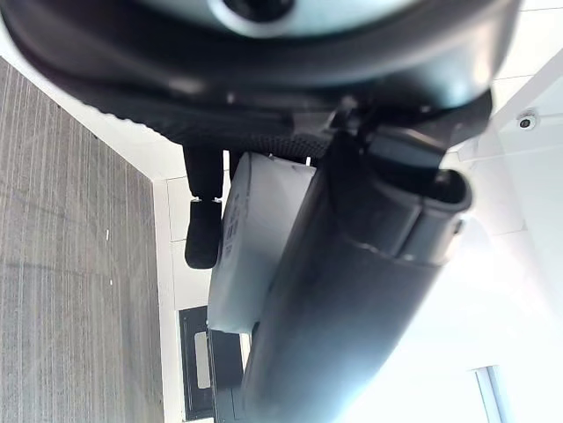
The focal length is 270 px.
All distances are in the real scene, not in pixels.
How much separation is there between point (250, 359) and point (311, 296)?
0.036 metres

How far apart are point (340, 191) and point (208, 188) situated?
9.0 centimetres

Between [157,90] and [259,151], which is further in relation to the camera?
[259,151]

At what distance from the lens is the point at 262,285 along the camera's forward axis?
86 mm

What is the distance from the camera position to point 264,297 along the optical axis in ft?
0.285

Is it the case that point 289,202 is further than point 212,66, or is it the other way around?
point 289,202

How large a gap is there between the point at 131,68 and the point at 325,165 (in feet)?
0.131

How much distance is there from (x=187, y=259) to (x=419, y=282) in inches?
4.05

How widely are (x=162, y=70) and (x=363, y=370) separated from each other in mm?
80

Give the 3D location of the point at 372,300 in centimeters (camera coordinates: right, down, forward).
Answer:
(1.8, 1.8, 6.1)

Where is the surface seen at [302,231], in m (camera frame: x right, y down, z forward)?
(0.002, 0.002, 0.063)

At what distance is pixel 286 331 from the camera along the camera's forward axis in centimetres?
6.7

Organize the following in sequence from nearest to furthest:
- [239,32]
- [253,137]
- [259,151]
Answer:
1. [239,32]
2. [253,137]
3. [259,151]

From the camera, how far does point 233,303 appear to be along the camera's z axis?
8.8 cm

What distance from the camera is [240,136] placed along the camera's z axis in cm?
7.3

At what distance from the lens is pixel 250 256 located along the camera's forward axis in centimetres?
8.4

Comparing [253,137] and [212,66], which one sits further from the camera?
[253,137]

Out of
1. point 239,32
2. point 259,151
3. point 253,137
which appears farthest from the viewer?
point 259,151

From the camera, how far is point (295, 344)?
0.220 feet

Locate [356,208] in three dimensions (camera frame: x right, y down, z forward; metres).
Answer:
(0.013, -0.003, 0.054)

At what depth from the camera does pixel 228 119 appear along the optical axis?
0.054m

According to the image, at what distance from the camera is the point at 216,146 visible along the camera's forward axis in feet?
0.313

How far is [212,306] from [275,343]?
41 millimetres
